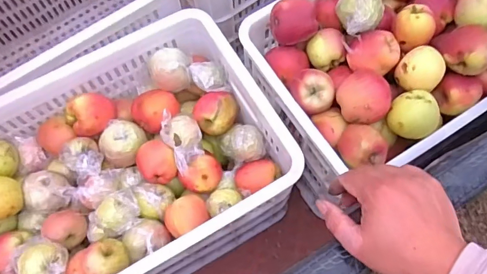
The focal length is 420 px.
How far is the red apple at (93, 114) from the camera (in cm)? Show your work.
Endpoints: (65, 114), (116, 114)
Real span ≈ 8.8 cm
Span in pixels = 116 − 65 = 51 px
Depth = focal length × real span ÷ span in pixels = 420 × 8.8 ÷ 51 = 72.5 cm
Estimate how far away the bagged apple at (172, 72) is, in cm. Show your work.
Endpoints: (170, 47), (170, 92)
Real span ≈ 7.8 cm
Span in pixels = 92 − 47 = 45 px
Depth = focal length × real span ÷ span in pixels = 420 × 7.8 ÷ 45 = 72.8 cm
